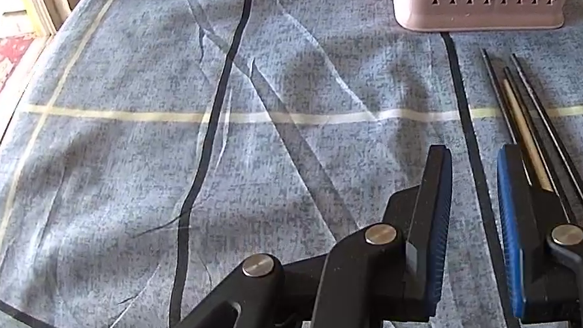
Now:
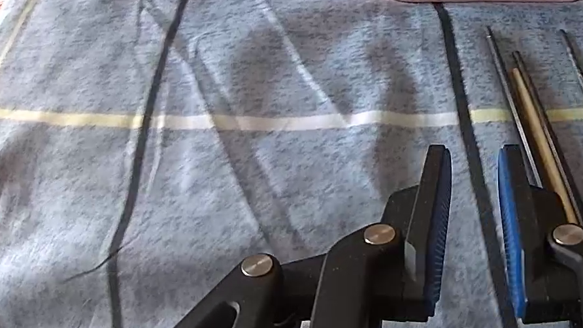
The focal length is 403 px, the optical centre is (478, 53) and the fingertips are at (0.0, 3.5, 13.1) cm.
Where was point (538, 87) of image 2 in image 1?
[524, 94]
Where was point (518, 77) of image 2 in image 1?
[507, 87]
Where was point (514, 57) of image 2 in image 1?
[504, 71]
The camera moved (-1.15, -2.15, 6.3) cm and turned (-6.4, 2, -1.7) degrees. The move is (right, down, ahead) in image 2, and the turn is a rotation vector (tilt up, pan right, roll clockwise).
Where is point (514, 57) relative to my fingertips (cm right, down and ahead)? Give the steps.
Match in image 1: (504, 71)
Lens distortion: small
Without the rotation = (504, 71) rotated by (6.4, -2, 1.7) degrees = (490, 26)
Parallax in y = 26 - 57 = -31 px
Pixels from centre = 26 - 53 = -27 px
Depth = (focal length × move down - pixels from centre × move ahead) / parallax = (403 × (-2.15) - (-27) × 6.3) / (-31) = (-866.45 - (-170.1)) / (-31) = -696.35 / (-31) = 22.5 cm
Right of the camera = (x - centre x) × depth / focal length = (514 - 478) × 22.5 / 403 = 2.0 cm
Down from the camera = (y - centre y) × depth / focal length = (57 - 53) × 22.5 / 403 = 0.2 cm
Offset = (right, down, depth) - fingertips = (2.0, 0.2, 22.5) - (0.0, 3.5, 13.1) = (2.0, -3.3, 9.4) cm
Would closing now pinch that exact spot? no
